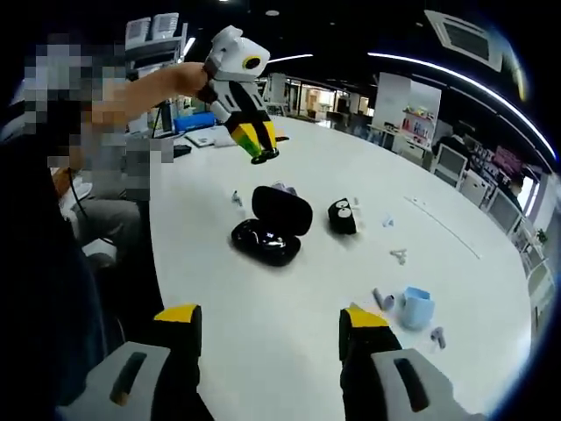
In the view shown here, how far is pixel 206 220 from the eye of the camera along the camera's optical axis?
0.948 ft

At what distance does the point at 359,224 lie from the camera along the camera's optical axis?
0.281 m

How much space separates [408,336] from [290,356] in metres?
0.143

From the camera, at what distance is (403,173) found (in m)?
0.590

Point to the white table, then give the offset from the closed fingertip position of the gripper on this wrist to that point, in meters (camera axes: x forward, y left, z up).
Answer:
(263, 350), offset (0.017, 0.021, -0.065)

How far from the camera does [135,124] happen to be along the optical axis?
1391mm

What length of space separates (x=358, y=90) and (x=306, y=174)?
6.355m

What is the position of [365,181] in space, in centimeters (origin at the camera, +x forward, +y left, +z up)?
(45.5, -25.1, 11.0)

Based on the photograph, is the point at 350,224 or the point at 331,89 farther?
the point at 331,89

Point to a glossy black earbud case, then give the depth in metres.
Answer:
(270,230), 0.249 metres

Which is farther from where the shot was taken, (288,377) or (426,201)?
(426,201)

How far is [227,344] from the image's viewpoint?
14.6 centimetres

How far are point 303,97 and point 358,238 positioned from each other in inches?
260.43

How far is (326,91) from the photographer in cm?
499.0

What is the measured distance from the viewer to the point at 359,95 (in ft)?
14.706

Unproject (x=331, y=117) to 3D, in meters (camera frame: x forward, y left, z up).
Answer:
(5.232, -1.937, 3.503)

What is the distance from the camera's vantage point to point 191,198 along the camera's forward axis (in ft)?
1.111

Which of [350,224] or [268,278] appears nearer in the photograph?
[268,278]

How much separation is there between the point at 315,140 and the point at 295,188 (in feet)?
1.697
